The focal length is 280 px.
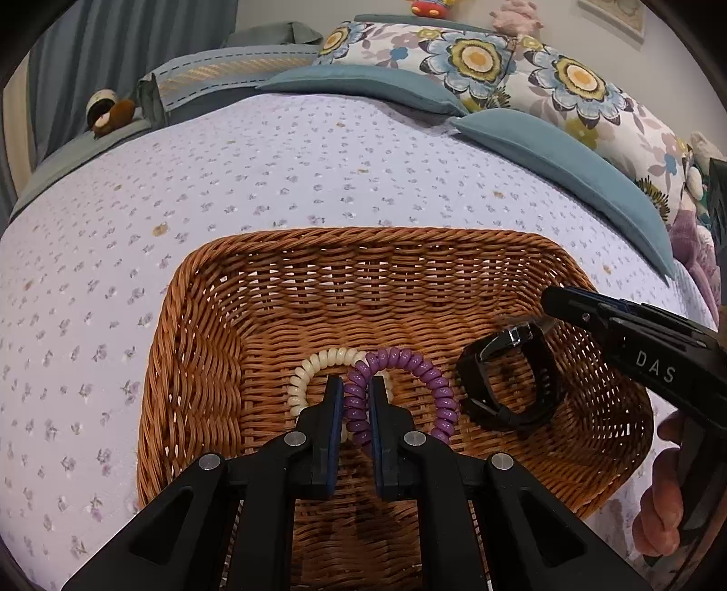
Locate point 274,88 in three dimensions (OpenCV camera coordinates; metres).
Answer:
(-0.272, -0.723, 0.673)

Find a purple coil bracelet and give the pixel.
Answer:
(422, 372)

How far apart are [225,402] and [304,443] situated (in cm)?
7.9

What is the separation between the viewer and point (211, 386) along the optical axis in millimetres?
126

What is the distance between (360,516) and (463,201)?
0.395m

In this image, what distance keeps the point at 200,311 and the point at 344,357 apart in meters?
0.084

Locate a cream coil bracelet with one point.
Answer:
(314, 363)

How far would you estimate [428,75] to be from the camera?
0.582m

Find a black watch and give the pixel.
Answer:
[508, 387]

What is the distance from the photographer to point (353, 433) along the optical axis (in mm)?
112

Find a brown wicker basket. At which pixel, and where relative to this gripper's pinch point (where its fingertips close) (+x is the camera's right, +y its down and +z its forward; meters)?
(209, 328), offset (-0.082, -0.025, 0.010)

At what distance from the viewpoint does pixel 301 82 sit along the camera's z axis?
2.023ft

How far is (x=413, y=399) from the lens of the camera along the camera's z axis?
0.152m

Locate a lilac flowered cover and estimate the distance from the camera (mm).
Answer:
[317,172], 340 mm

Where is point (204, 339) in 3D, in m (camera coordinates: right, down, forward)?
(-0.081, 0.015, 0.132)

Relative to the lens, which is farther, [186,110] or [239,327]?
[186,110]

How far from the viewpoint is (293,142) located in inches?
16.58

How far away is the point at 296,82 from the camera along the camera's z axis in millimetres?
623

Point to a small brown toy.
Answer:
(108, 116)

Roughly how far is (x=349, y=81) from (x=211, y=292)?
711 mm

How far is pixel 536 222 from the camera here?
35.4 cm

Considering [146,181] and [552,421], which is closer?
[552,421]

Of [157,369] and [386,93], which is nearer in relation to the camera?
[157,369]
